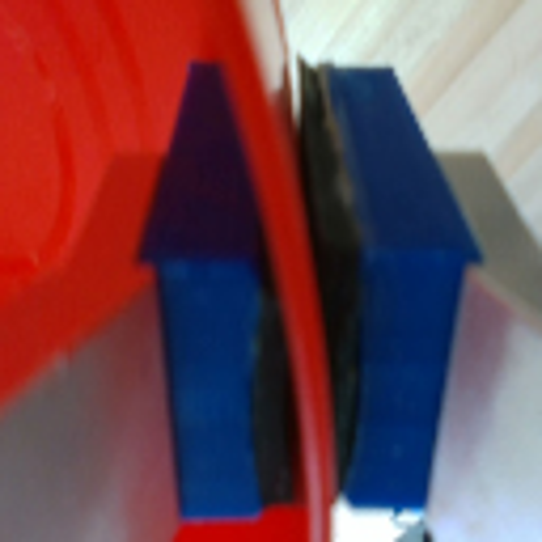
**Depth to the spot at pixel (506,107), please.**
~484 mm.

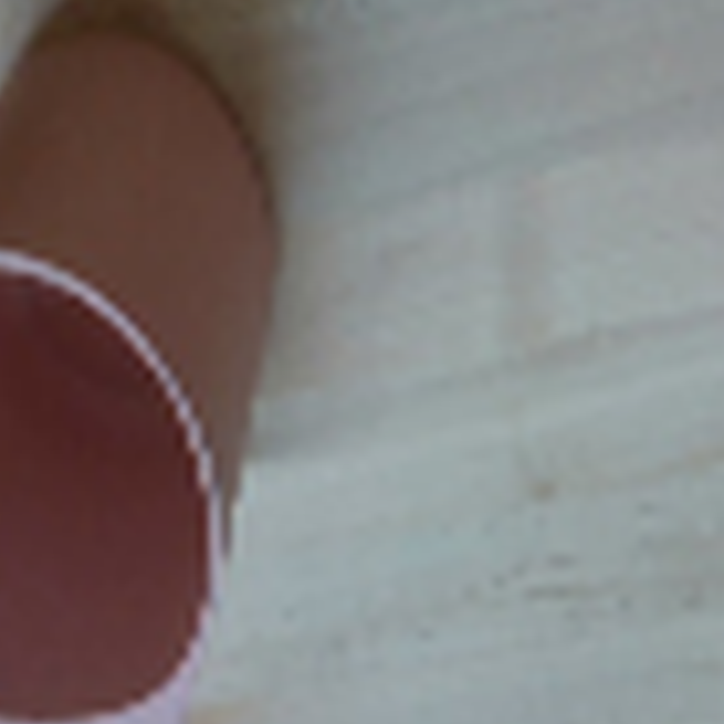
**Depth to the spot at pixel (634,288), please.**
~332 mm.

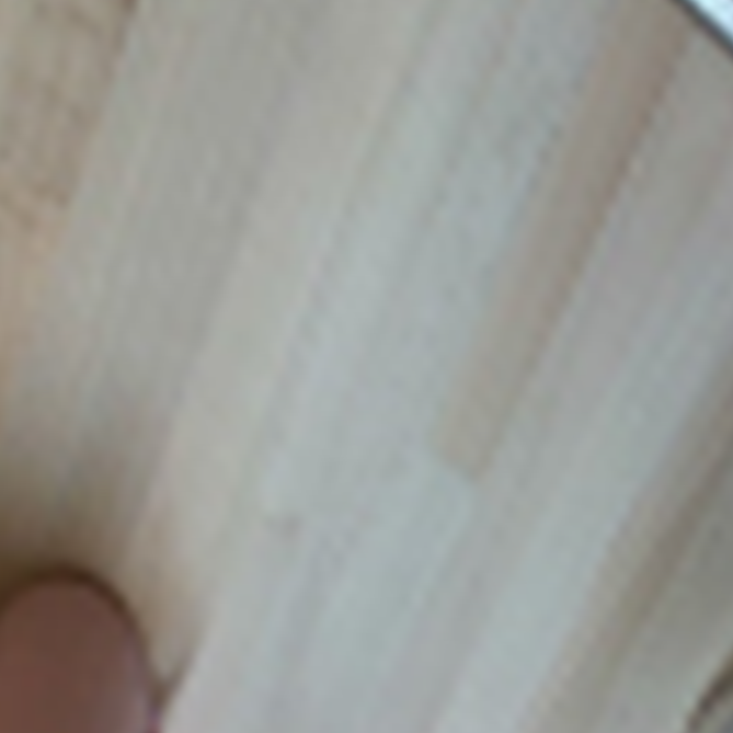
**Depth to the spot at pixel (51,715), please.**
~586 mm.

